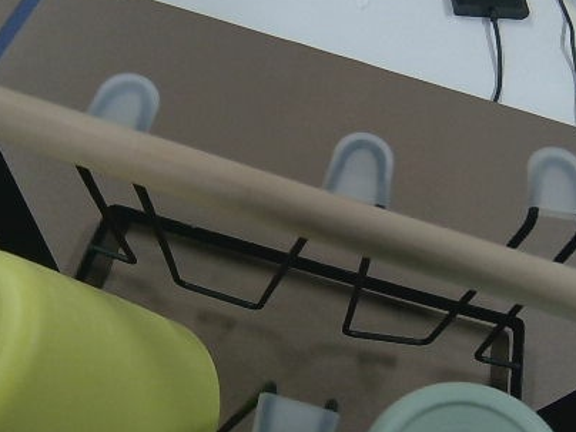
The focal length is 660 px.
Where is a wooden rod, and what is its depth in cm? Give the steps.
Position in the image: (305, 194)
Edge pixels: (331, 243), (345, 198)
Span in pixels = √((345 - 331)² + (243 - 198)²) = 47 px
True span ≈ 1.2 cm
Distance = focal length × true span / span in pixels = 660 × 1.2 / 47 = 16.9 cm
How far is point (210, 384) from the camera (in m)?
0.221
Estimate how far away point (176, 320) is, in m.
0.336
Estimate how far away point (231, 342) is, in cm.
33.5
